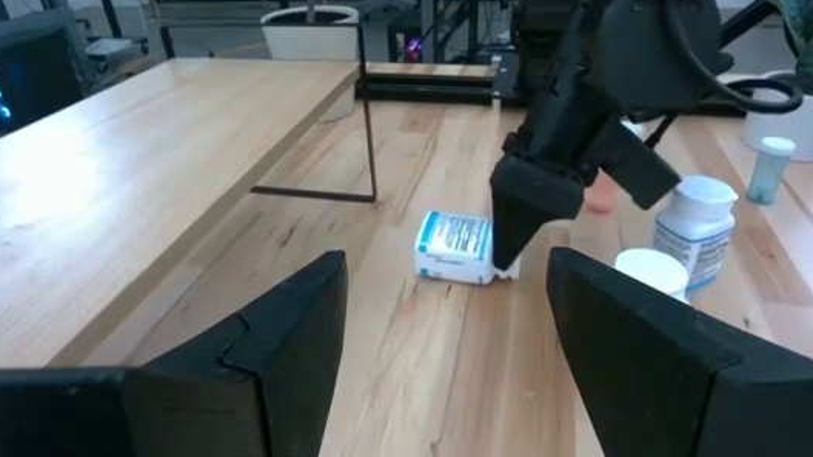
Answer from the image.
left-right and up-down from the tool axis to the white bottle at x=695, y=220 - right by 20.1 centimetres / down by 9.0 centimetres
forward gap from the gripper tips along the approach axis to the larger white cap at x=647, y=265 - 16.1 centimetres
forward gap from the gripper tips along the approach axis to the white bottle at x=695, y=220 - 23.0 centimetres
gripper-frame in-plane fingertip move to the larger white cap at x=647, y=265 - right by 13.4 centimetres / down by 8.8 centimetres
